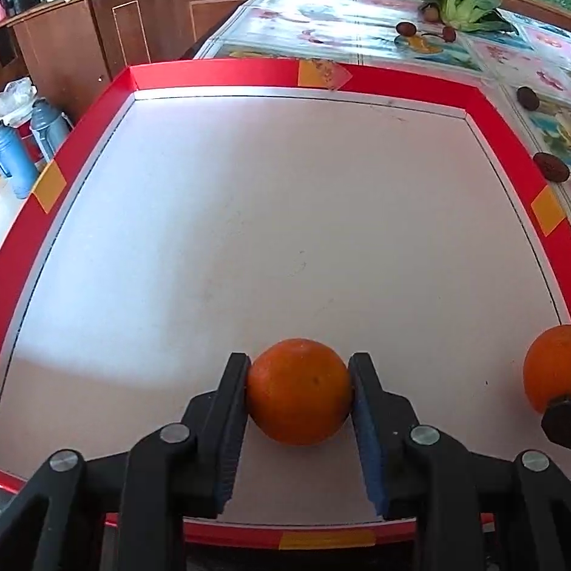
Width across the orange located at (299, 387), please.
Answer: 1.2 inches
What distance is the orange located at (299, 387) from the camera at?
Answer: 3.8 inches
